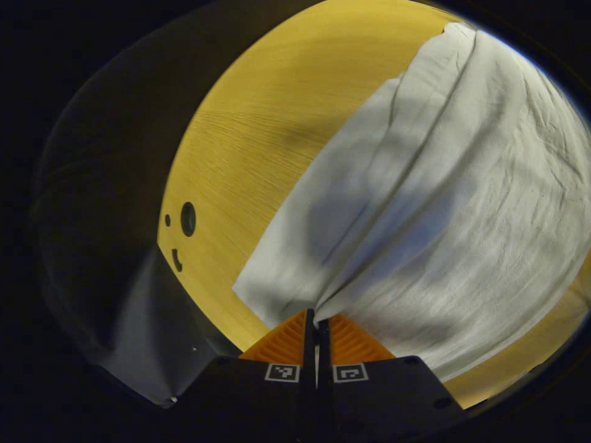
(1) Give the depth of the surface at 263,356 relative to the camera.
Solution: ~73 millimetres
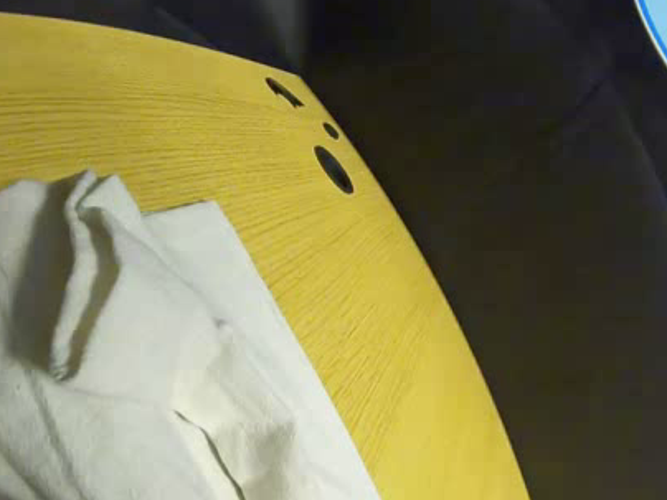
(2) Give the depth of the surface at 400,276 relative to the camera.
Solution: ~463 millimetres
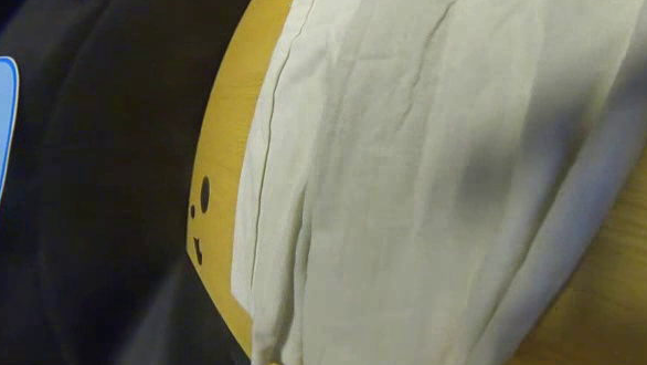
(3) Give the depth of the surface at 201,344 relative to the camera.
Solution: ~556 millimetres
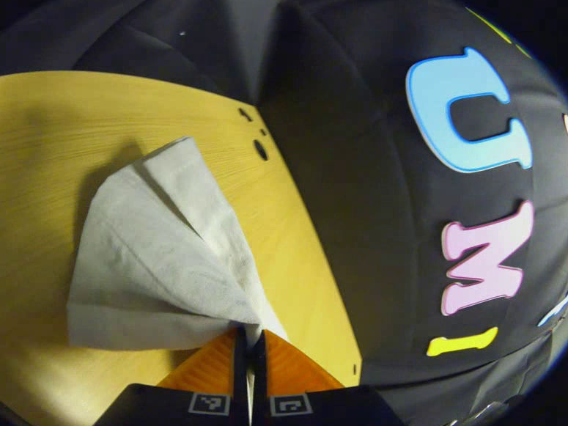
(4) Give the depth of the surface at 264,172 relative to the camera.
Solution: ~458 millimetres
